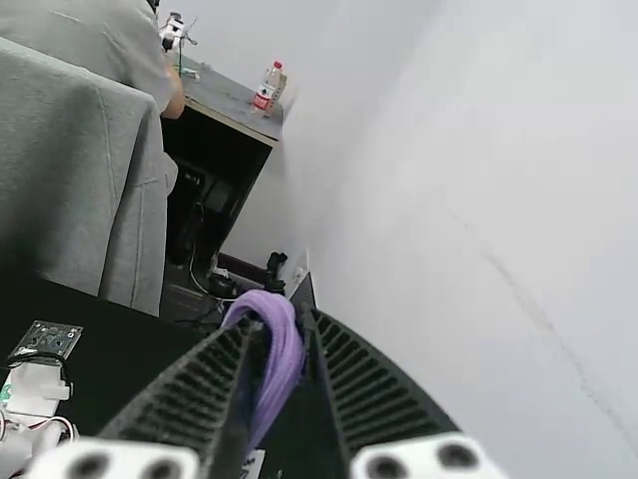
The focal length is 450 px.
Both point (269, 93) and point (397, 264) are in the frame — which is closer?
point (397, 264)

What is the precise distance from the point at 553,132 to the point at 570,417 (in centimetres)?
49.3

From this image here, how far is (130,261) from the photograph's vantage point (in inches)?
27.07

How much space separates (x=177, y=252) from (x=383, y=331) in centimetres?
141.9

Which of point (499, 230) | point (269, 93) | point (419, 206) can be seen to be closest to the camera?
point (499, 230)

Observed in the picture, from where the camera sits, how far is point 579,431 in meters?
0.58

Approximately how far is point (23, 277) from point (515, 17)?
3.766 feet

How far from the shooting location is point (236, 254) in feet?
7.94

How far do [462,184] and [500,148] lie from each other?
0.12m

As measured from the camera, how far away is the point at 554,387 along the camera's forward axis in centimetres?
63.4

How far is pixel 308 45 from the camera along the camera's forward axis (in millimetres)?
2086

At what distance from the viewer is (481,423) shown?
73.0 centimetres

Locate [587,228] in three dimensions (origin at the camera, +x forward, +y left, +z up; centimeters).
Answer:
(68.2, -41.5, 1.0)

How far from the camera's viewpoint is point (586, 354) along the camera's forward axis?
60.8 centimetres

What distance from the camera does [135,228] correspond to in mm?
686

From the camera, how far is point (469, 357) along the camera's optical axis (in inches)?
32.13

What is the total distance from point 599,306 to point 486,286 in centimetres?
23.5

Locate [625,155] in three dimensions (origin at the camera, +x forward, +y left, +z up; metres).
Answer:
(0.664, -0.461, 0.117)

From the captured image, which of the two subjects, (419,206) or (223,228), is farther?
(223,228)

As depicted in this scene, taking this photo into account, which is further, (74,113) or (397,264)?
(397,264)

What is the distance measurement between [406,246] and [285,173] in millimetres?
1119

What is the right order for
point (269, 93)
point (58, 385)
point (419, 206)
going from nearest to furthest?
1. point (58, 385)
2. point (419, 206)
3. point (269, 93)

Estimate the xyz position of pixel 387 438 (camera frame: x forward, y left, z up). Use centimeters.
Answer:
(8.4, -1.4, -3.8)
